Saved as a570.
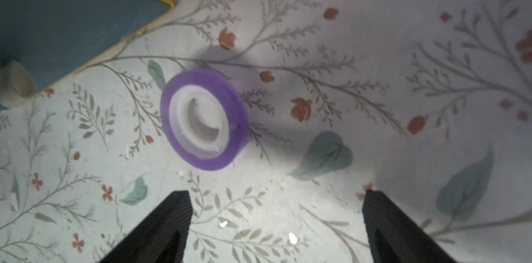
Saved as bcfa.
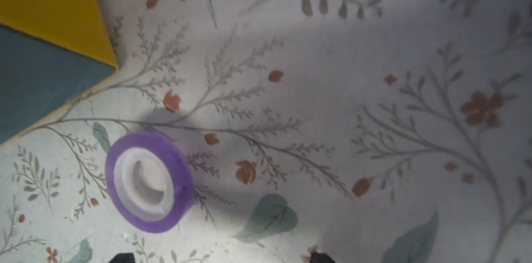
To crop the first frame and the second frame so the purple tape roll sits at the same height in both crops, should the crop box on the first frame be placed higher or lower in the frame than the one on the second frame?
Higher.
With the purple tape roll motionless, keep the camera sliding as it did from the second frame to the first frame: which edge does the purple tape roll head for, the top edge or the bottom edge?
The top edge.
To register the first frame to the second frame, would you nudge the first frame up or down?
Down.
